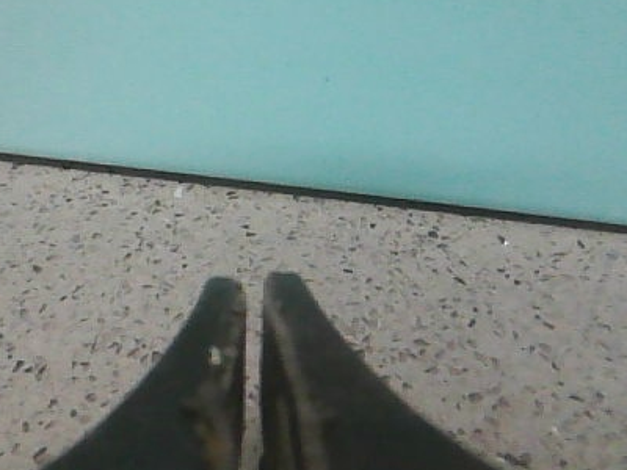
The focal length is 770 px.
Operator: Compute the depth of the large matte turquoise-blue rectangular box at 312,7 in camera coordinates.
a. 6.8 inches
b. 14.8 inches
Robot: a
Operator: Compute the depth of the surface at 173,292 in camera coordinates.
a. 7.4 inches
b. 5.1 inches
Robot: a
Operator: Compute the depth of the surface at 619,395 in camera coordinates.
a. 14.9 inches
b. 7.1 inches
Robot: b
